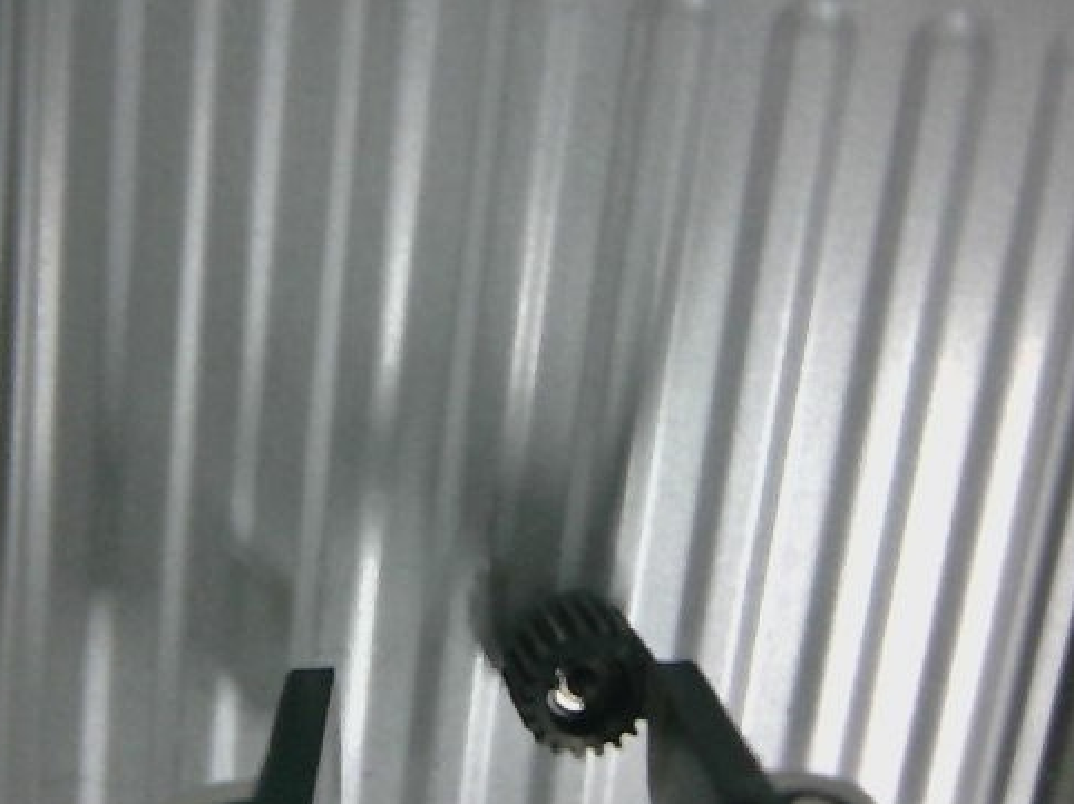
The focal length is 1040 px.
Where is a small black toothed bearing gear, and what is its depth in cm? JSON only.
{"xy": [573, 662], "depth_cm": 15.2}
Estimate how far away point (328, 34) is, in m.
0.146
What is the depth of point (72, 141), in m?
0.148
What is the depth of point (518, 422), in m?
0.157
